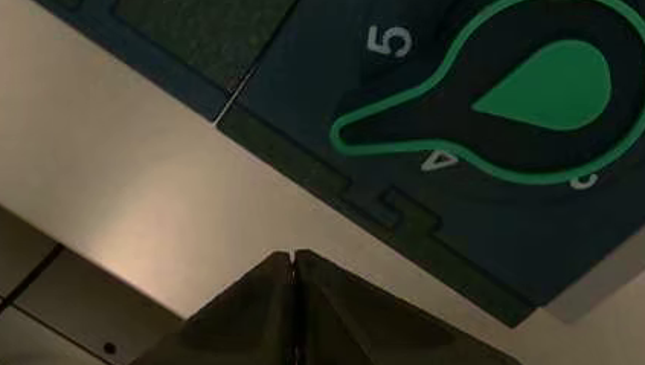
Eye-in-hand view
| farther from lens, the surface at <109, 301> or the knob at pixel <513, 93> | The surface at <109, 301> |
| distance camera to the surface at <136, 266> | 12 inches |
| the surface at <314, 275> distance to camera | 5 inches |
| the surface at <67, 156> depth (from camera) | 11 inches |
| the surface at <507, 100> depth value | 5 inches |
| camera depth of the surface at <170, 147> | 11 inches |
